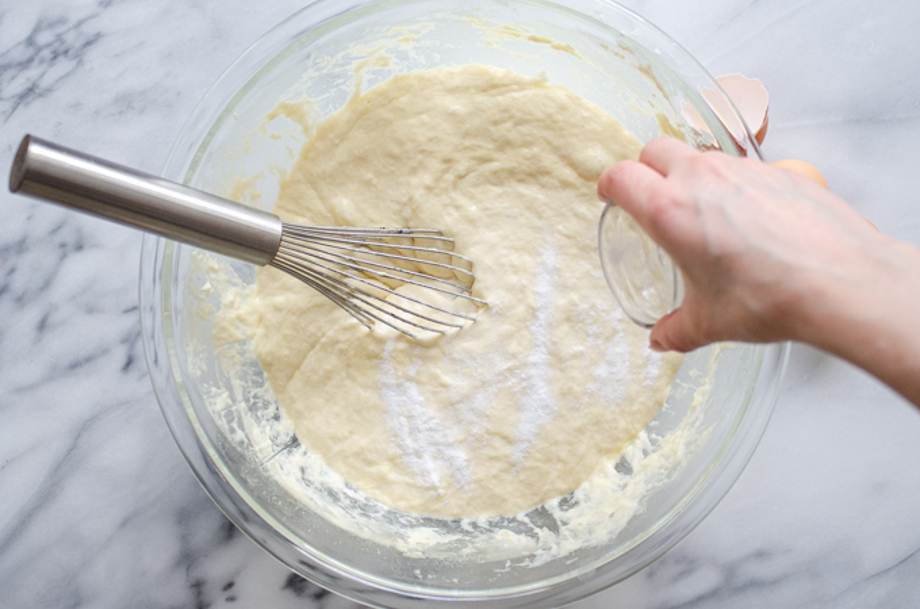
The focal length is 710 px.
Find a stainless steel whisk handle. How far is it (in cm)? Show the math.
Location: (145, 200)
Edges: (12, 163), (278, 244)
Span in the image = sqrt((278 - 12)^2 + (244 - 163)^2) = 278 px
Physical span ≈ 11.0 cm
Depth = focal length * physical span / span in the image = 710 * 11.0 / 278 = 28.1 cm
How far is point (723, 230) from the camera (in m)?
0.26
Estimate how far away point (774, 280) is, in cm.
25.5
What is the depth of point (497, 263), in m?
0.41
